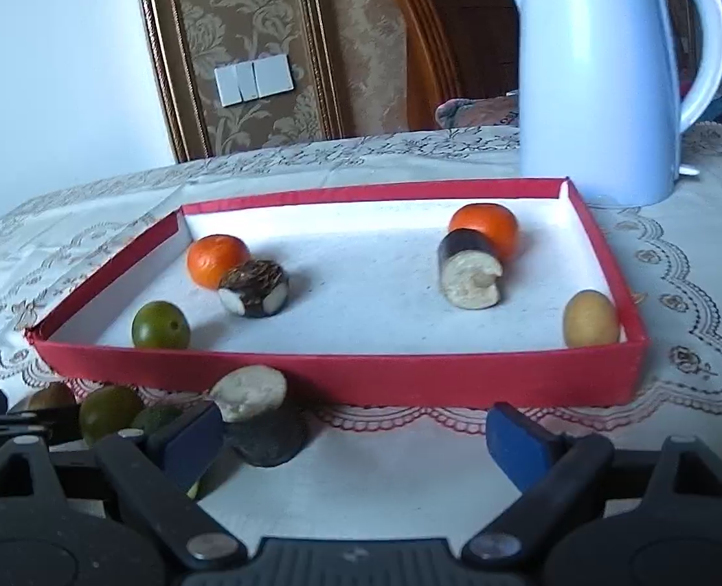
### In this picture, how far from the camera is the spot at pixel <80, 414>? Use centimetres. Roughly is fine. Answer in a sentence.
The camera sees the spot at pixel <80, 414> at a depth of 19 cm.

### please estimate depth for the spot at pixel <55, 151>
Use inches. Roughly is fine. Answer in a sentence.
The z-distance from the camera to the spot at pixel <55, 151> is 35 in.

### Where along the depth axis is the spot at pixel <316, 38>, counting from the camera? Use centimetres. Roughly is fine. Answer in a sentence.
In this image, the depth of the spot at pixel <316, 38> is roughly 103 cm.

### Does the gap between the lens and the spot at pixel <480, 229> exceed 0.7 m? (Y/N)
N

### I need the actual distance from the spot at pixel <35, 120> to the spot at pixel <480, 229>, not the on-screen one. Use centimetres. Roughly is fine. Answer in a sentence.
From the spot at pixel <35, 120> to the spot at pixel <480, 229> it is 104 cm.

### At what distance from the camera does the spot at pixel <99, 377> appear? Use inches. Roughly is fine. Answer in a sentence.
Looking through the camera, the spot at pixel <99, 377> is about 9 in away.

